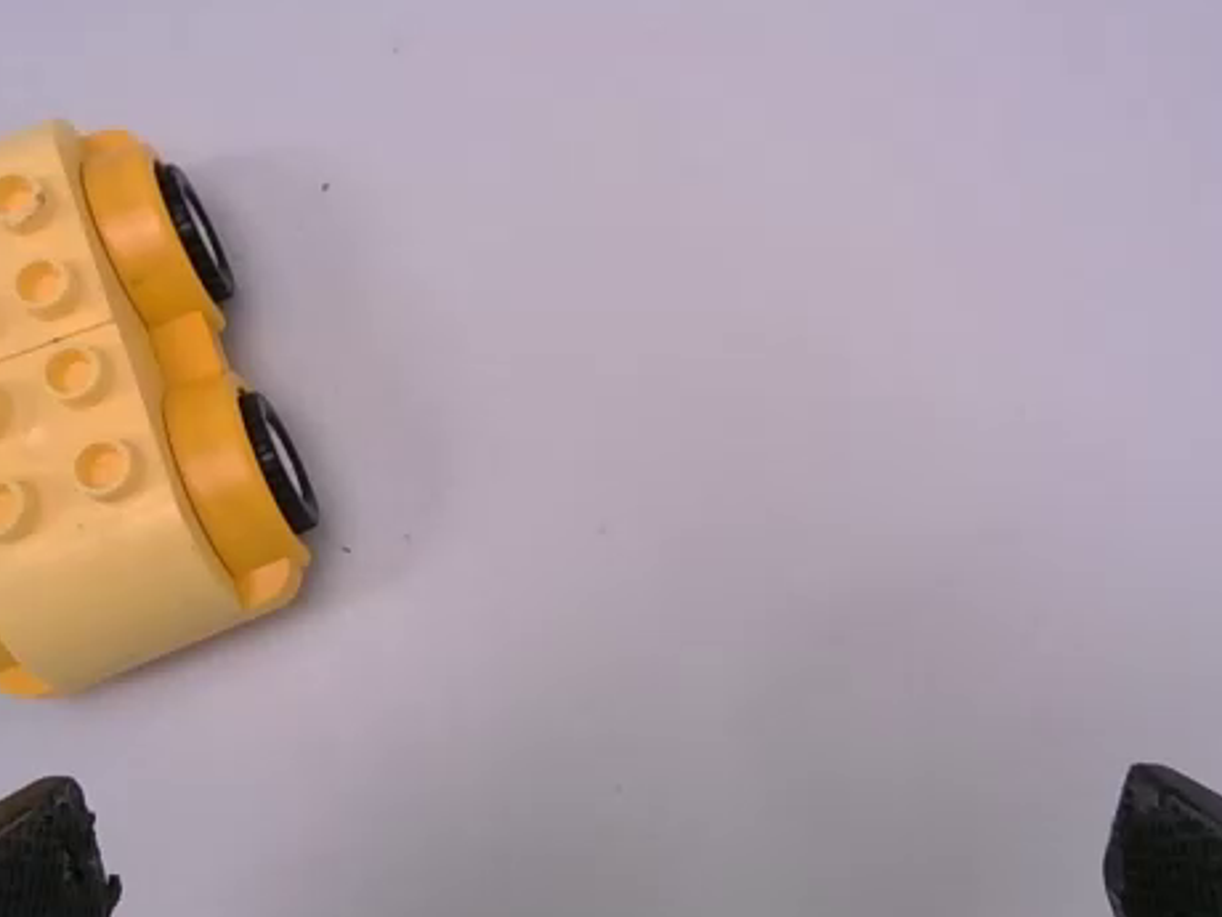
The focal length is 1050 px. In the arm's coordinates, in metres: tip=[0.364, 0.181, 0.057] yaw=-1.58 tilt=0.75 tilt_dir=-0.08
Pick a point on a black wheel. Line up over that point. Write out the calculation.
Black wheel: at (272, 450)
Where the gripper would land: (574, 800)
Gap right in the picture ≈ -0.050 m
Gap up in the picture ≈ 0.055 m
Picture right, in the arm's axes = (cos(yaw), sin(yaw)) = (cos(-1.58), sin(-1.58)) = (-0.009, -1.000)
Picture up, in the arm's axes = (-sin(yaw), cos(yaw)) = (1.000, -0.009)
Move = gap right × picture right + gap up × picture up = -0.050 × (-0.009, -1.000) + 0.055 × (1.000, -0.009) = (0.055, 0.050) m
New position = tip + move = (0.364, 0.181) + (0.055, 0.050) = (0.419, 0.231) m
Length of the move = √(0.055² + 0.050²) = 0.074 m
Lined up to begin with (within 0.02 m)? 0.074 ≥ 0.02, so no
